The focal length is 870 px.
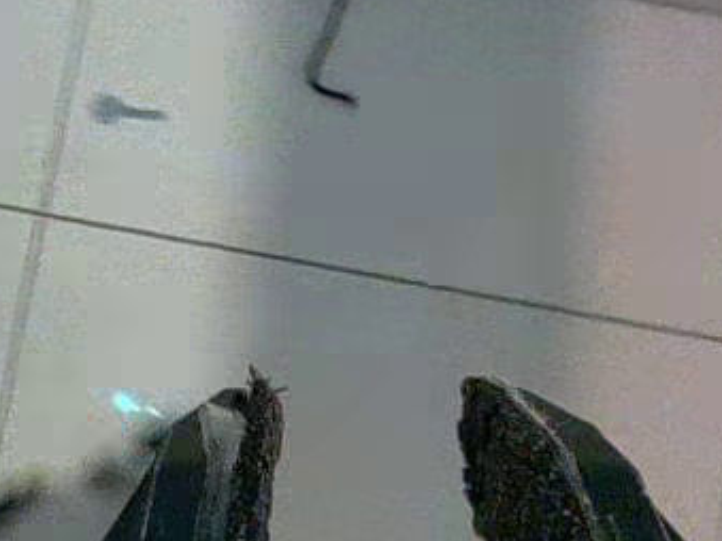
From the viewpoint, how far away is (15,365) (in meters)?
0.640

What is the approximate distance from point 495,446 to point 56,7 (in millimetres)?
667

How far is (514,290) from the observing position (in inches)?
27.62

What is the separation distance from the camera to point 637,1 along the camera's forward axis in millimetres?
748

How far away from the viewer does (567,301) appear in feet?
2.321

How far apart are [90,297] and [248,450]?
0.596 metres

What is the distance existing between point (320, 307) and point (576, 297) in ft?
0.681

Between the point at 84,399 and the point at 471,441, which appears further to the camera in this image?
the point at 84,399

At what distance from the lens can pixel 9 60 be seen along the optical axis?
665 millimetres

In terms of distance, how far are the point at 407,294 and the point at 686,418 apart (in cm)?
24.9

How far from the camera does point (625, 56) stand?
0.740 metres

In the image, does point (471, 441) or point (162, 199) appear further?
point (162, 199)

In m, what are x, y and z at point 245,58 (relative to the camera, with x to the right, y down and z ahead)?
(-0.093, -0.169, 0.693)

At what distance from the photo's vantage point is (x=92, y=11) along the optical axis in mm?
678

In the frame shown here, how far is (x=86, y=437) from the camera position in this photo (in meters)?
0.641

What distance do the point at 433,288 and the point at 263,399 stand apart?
0.589m

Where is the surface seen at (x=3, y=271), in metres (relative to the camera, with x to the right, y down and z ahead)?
(-0.276, 0.001, 0.645)

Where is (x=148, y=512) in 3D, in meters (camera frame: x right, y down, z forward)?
(-0.021, 0.023, 0.081)

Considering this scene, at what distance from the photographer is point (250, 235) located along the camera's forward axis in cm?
67.6

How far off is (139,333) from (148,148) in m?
0.146
